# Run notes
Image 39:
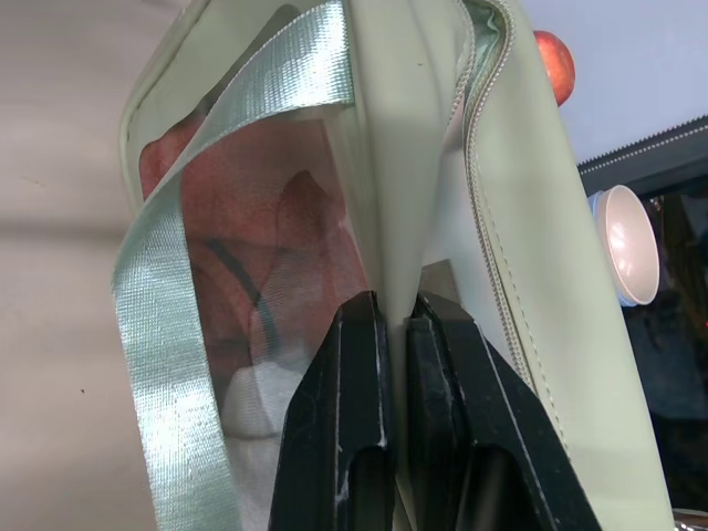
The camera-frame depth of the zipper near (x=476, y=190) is 12cm.
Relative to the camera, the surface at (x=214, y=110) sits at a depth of 10cm.
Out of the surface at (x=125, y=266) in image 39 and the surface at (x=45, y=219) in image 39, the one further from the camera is the surface at (x=45, y=219) in image 39.
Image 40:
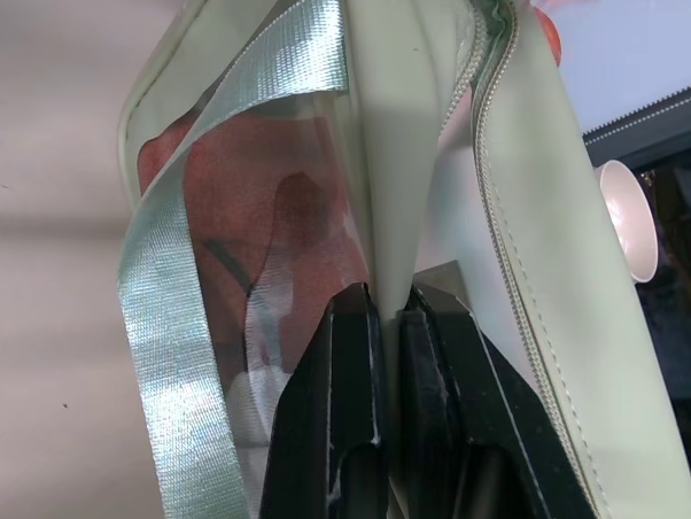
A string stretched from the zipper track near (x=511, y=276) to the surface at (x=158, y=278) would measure 9cm.
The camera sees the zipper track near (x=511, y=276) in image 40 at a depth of 11cm.
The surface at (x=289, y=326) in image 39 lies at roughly 14cm from the camera.
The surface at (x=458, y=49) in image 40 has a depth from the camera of 10cm.
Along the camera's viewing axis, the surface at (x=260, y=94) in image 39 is 9cm out.
